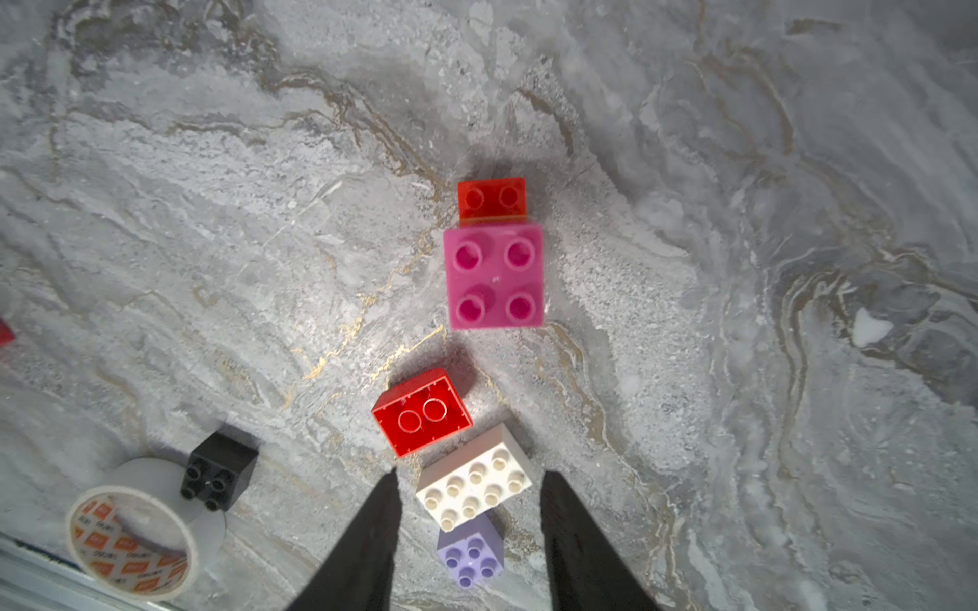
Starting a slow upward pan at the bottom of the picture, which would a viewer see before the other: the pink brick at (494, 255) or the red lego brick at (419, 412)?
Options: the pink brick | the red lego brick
the red lego brick
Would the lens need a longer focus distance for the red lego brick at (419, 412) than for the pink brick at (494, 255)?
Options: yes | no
yes
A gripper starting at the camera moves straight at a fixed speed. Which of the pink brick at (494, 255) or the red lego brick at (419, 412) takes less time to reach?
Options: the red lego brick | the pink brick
the pink brick
